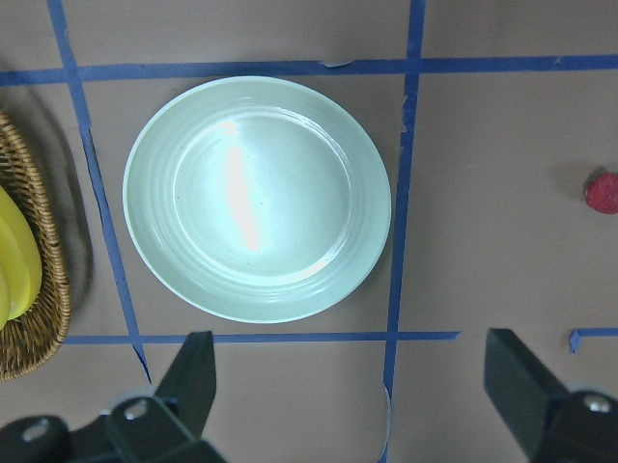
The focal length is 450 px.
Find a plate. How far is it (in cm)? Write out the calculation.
Pixel: (256, 190)
Edges: (124, 199), (390, 199)
Apparent size = 390 - 124 = 266 px
True size: about 19.3 cm
Depth = focal length * true size / apparent size = 450 * 19.3 / 266 = 32.7 cm
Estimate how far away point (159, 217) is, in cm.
34.6
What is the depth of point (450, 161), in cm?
34.0
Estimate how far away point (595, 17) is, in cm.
29.6
